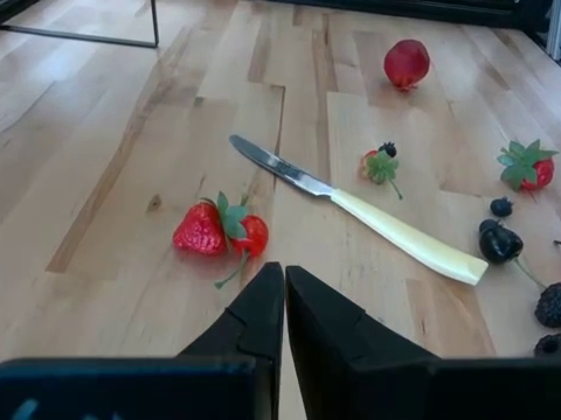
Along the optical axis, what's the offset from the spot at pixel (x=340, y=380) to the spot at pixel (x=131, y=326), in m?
0.134

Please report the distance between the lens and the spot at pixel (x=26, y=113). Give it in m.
0.318

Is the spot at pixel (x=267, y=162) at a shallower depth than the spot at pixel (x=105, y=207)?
no

